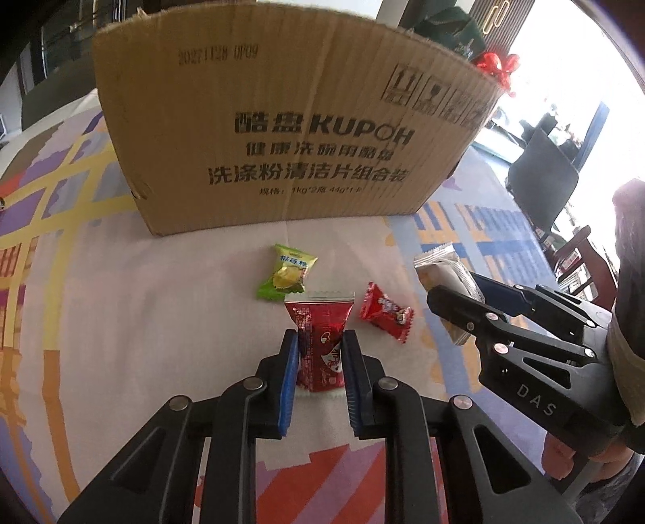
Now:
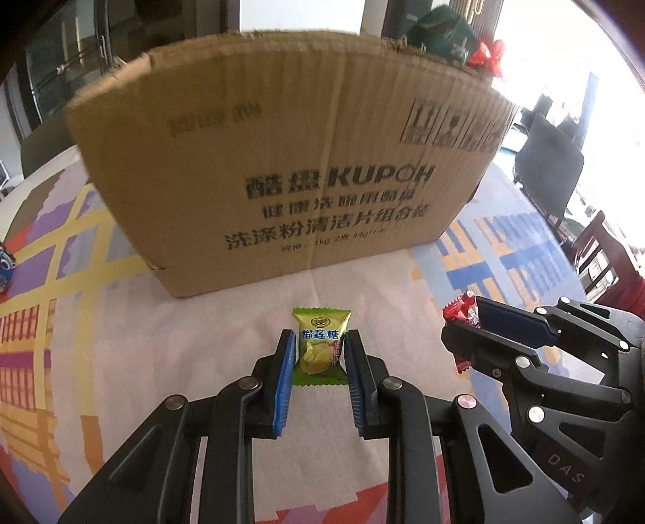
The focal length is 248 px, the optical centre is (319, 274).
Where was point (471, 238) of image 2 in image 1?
[449, 220]
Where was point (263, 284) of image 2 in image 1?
[238, 229]
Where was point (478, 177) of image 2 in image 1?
[459, 153]
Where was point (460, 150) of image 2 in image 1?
[441, 119]
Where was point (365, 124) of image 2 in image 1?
[349, 78]
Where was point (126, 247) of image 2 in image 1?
[113, 189]
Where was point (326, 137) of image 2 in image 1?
[313, 84]
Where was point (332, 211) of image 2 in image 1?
[311, 158]
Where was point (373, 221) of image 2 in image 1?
[350, 176]
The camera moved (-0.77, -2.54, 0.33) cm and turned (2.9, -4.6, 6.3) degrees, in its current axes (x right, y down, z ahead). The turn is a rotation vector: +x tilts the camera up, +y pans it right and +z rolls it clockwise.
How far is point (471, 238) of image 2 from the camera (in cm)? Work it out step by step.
Match in image 1: (449, 220)
Lens distortion: too large to triangulate
Depth: about 22.7 cm
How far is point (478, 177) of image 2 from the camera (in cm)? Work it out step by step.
Match in image 1: (459, 153)
Lens distortion: too large to triangulate
Depth: about 13.9 cm
